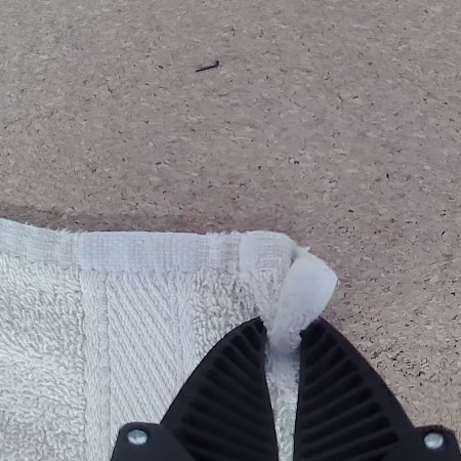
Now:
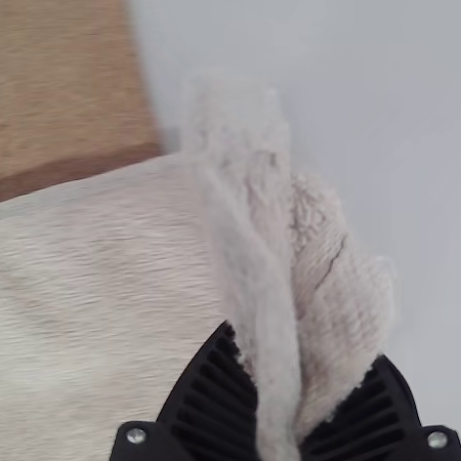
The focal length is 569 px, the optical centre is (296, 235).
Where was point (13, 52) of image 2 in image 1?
out of view
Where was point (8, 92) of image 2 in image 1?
out of view
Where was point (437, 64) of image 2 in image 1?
out of view
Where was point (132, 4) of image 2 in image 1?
out of view
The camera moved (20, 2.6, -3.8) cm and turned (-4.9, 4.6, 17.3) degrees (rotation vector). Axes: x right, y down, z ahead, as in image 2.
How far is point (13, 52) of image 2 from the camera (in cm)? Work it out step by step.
Match in image 1: out of view, so can't triangulate
Estimated depth ≈ 17.0 cm
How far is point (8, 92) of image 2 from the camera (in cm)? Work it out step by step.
Match in image 1: out of view, so can't triangulate
Estimated depth ≈ 17.1 cm
